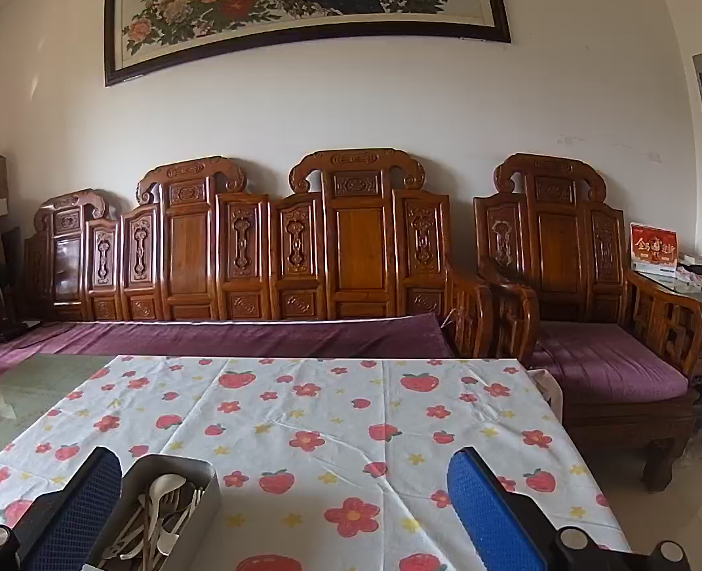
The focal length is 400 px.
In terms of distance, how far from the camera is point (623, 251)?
1.446m

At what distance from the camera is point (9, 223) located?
5.595 ft

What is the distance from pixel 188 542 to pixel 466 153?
157.1cm

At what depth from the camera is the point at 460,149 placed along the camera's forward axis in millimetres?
1527

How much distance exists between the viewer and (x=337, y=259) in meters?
1.551

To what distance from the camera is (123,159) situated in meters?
1.615

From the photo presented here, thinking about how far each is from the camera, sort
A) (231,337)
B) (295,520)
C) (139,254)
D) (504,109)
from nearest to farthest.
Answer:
(295,520), (231,337), (504,109), (139,254)

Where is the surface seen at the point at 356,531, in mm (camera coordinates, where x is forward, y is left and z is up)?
(421, -17, -292)

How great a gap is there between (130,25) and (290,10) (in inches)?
30.93

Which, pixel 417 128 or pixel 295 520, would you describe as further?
pixel 417 128

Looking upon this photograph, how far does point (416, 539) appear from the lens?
0.406 metres

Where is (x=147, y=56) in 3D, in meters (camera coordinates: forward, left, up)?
(1.478, 0.865, 1.098)

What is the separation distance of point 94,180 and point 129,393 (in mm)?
1407

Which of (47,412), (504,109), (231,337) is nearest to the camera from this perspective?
(47,412)

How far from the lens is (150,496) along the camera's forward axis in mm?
438

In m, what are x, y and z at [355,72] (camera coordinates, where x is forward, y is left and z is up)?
(1.490, -0.050, 0.869)

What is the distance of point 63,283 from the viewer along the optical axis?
1.658m

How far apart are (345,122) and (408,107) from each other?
263mm

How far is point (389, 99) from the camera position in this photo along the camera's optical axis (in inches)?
59.30

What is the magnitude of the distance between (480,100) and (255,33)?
95.0cm

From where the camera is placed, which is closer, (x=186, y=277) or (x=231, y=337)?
(x=231, y=337)

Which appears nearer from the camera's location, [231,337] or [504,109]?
[231,337]

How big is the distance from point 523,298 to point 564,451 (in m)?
0.500
